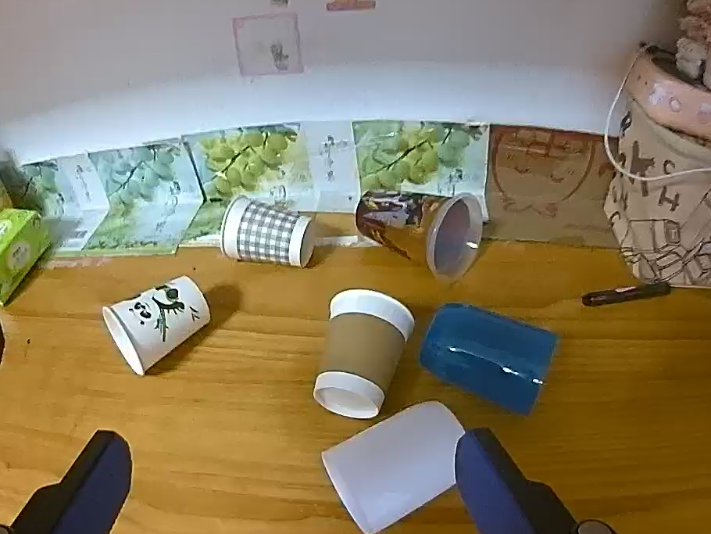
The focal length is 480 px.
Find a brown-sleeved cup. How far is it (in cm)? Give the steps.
Pixel: (360, 352)
Endpoints: (349, 418), (377, 291)
Size in the image = √((377 - 349)² + (418 - 291)²) = 130 px
Actual size ≈ 10.1 cm
Distance from the camera = focal length · actual size / size in the image = 480 · 10.1 / 130 = 37.3 cm
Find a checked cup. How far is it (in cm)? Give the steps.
Pixel: (269, 232)
Endpoints: (221, 223), (314, 246)
Size in the image = √((314 - 221)² + (246 - 223)²) = 96 px
Actual size ≈ 9.8 cm
Distance from the camera = focal length · actual size / size in the image = 480 · 9.8 / 96 = 49.0 cm
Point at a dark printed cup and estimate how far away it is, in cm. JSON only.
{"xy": [417, 232], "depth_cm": 42.7}
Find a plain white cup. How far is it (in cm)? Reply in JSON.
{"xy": [394, 467], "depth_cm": 28.9}
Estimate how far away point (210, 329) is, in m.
0.47
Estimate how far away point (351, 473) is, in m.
0.29
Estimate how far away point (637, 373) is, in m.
0.35
